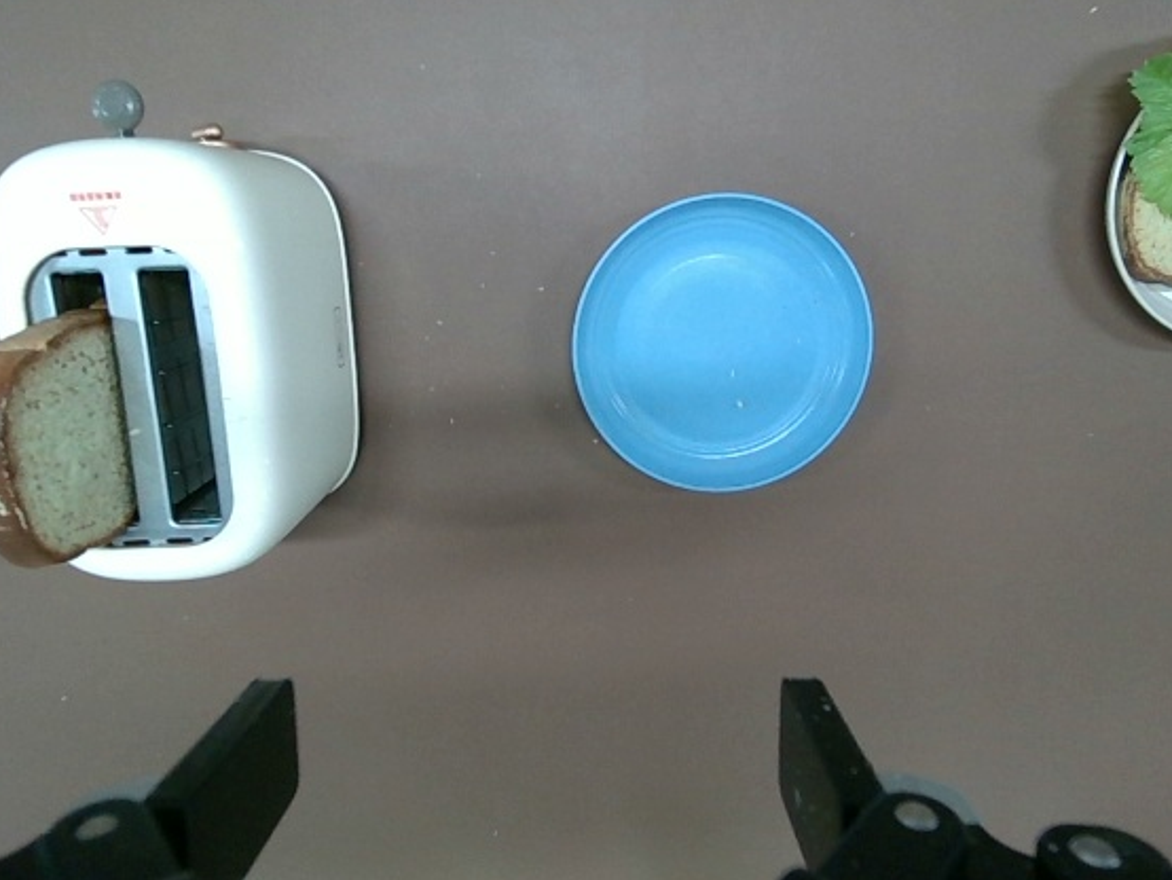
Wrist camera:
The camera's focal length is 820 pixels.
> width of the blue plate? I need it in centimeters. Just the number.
19.7
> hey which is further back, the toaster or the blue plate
blue plate
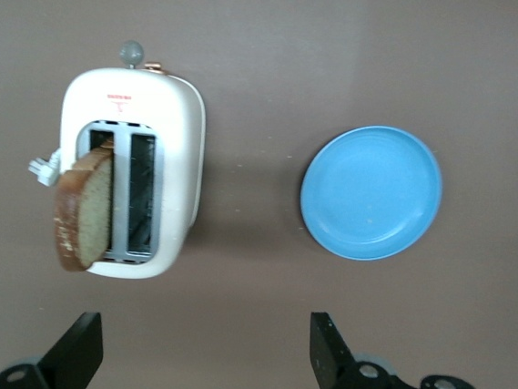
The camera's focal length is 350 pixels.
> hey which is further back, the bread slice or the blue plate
blue plate
